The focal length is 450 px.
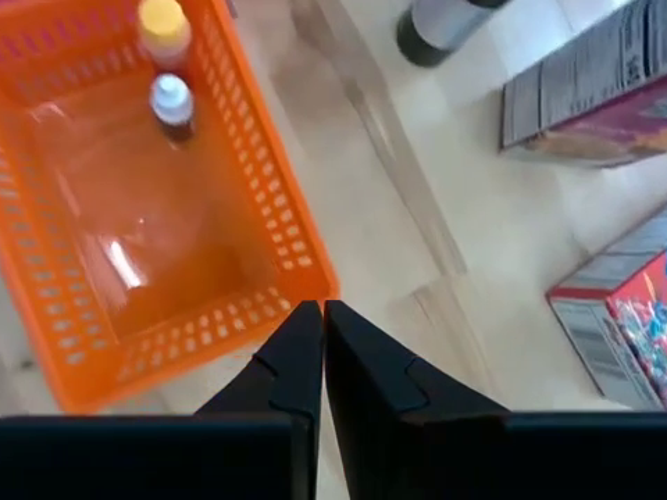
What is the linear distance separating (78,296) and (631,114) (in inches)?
9.71

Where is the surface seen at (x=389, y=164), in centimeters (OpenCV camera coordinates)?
(3.0, -4.7, 25.0)

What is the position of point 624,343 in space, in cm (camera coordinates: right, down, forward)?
(14.1, 4.6, 23.5)

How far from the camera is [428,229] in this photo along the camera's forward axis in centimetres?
25.4

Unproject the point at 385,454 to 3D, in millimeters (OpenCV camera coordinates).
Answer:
(7, 29, 65)

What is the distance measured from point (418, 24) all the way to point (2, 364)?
0.261m

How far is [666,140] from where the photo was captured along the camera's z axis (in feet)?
0.747

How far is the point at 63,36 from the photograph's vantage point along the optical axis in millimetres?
173

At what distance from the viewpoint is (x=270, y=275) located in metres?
0.226

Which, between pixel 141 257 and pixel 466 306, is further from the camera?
pixel 466 306

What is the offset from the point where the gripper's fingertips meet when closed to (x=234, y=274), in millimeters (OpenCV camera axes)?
(-49, -6, 113)

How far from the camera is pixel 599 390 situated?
0.899 feet

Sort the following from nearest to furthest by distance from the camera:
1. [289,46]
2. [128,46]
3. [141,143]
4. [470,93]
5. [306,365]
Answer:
1. [306,365]
2. [128,46]
3. [141,143]
4. [289,46]
5. [470,93]

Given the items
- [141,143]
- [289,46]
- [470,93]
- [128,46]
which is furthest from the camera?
[470,93]

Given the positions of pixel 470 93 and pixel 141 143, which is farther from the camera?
pixel 470 93

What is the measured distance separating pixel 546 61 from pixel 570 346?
6.14 inches

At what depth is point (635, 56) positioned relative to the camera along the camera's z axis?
0.587ft

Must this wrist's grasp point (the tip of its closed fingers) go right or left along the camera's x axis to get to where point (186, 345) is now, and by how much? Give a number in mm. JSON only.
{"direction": "left", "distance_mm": 59}

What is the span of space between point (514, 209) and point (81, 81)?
9.36 inches

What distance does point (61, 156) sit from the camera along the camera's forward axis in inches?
8.05

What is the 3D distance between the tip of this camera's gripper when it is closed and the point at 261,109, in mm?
102

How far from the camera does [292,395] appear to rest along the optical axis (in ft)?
0.206

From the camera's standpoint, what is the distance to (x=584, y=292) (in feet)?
0.812

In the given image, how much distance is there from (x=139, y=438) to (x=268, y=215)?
0.587 feet

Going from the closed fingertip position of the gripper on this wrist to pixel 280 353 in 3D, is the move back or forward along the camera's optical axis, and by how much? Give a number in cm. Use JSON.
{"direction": "back", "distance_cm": 3.4}

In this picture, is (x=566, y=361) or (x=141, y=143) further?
(x=566, y=361)

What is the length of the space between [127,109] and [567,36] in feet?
0.846
